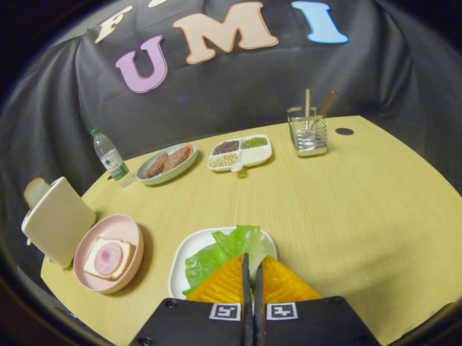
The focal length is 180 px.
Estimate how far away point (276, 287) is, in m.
0.091
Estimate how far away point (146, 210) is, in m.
0.347
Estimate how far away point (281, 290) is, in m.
0.088
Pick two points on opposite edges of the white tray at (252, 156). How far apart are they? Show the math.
Actual size ≈ 16.7 cm
Edges: (207, 161), (271, 146)
Size in the image = √((271 - 207)² + (161 - 146)²) = 66 px
